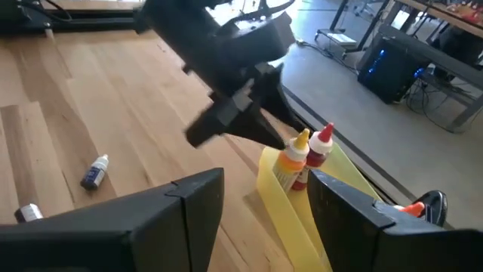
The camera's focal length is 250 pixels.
**Should a stitched panorama frame go on the left or right edge to reveal more space on the yellow cap near (303, 138)'s side of the gripper?**
right

**Swinging the camera left or right: which one points it more at the red-capped bottle near (321, 143)?**
right

